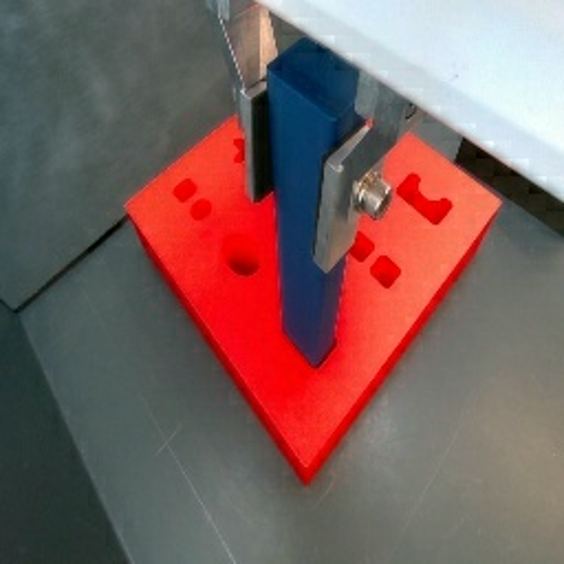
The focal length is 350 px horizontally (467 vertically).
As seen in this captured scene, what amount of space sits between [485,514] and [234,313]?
202 mm

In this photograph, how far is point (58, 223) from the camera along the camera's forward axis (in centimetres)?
33.4

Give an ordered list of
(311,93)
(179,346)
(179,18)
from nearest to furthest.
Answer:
1. (311,93)
2. (179,346)
3. (179,18)

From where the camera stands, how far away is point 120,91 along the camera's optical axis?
351 mm

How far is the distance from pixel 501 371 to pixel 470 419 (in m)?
0.04

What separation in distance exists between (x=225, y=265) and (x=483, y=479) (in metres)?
0.22

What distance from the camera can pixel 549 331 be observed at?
11.22 inches

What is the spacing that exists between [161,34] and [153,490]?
0.34 metres

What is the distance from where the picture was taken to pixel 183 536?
0.785 feet

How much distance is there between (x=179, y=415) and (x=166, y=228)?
117 millimetres

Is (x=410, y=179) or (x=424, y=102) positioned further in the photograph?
(x=410, y=179)

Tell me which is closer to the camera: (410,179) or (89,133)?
(410,179)

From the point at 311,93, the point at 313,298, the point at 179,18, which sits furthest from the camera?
the point at 179,18

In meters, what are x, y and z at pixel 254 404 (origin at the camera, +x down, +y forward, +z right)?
(0.065, 0.249, -0.015)

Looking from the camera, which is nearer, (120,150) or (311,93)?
(311,93)

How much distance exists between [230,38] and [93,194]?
28.3cm

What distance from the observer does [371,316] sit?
0.806ft

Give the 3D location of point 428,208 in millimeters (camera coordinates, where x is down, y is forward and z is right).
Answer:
(-49, 292, 130)

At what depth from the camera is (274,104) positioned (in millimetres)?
128

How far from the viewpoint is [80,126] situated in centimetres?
33.6

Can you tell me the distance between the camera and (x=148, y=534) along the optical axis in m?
0.24

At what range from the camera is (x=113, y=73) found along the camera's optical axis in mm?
346

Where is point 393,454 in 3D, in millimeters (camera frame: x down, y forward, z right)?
(94, 253, 87)
